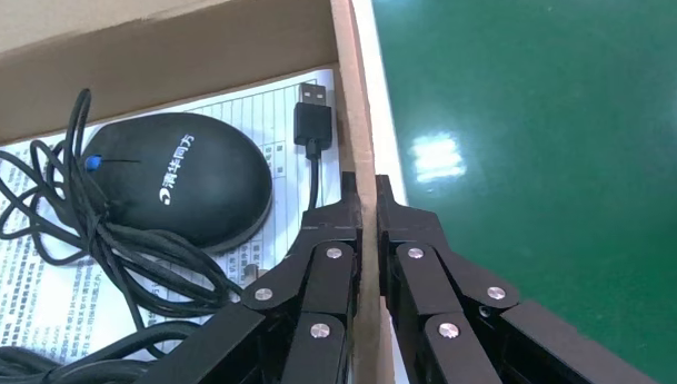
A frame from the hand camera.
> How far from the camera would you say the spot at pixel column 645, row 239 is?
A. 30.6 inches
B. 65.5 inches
A
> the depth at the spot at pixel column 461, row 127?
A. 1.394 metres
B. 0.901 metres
B
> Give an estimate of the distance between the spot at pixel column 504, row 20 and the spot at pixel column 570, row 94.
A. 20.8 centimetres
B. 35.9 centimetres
A
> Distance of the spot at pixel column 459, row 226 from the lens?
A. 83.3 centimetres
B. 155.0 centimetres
A
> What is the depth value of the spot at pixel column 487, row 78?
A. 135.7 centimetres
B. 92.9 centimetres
B
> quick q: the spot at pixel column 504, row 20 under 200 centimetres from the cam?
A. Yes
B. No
A
